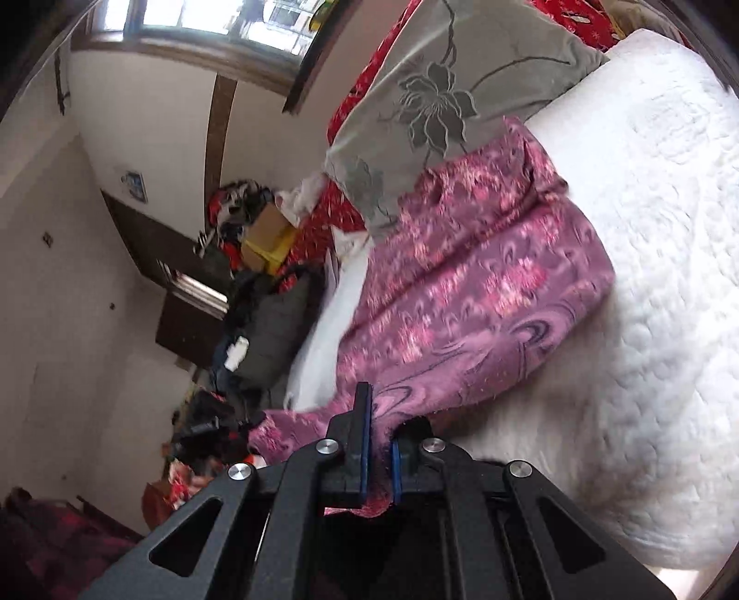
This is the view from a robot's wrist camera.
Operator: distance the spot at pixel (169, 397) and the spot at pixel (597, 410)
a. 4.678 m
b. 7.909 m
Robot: a
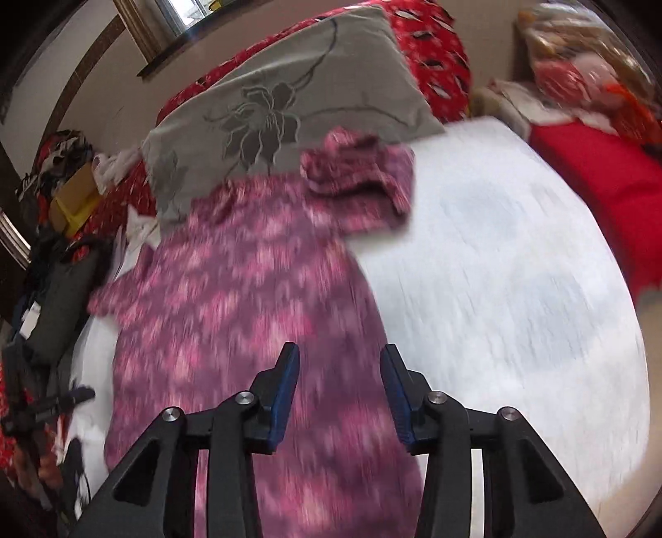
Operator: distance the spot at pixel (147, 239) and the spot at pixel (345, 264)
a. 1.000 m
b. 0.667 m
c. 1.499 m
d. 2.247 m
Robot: b
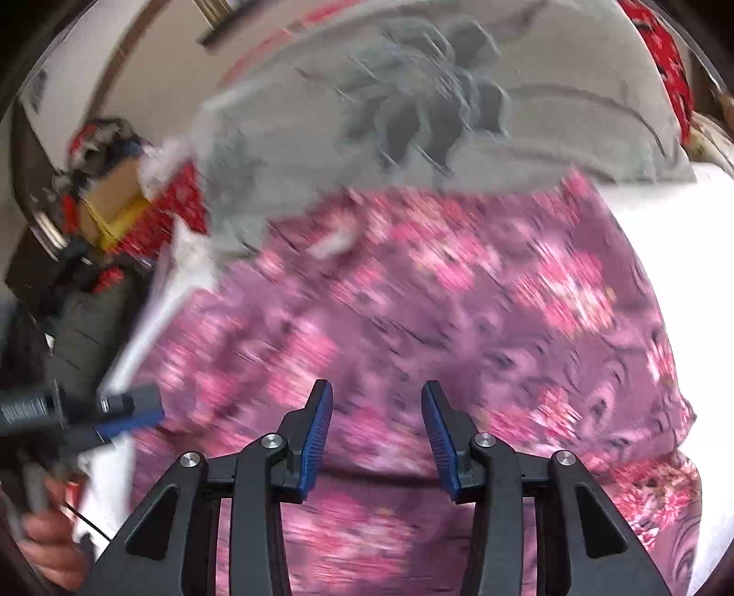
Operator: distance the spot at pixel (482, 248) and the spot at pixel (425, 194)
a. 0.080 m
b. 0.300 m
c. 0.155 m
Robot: a
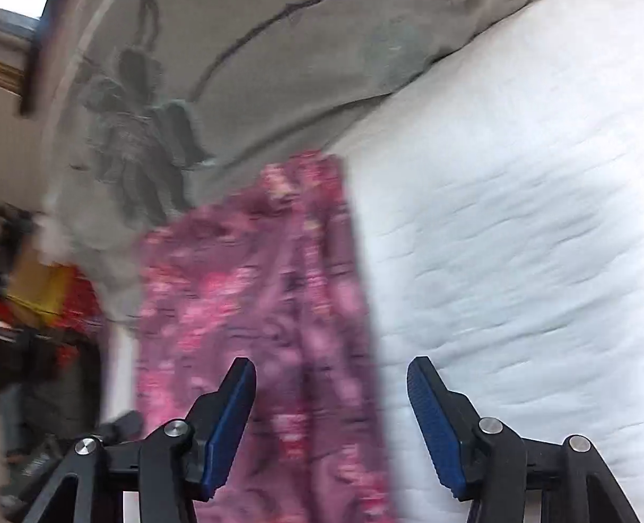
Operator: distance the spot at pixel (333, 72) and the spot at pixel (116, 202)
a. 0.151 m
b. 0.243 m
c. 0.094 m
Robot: b
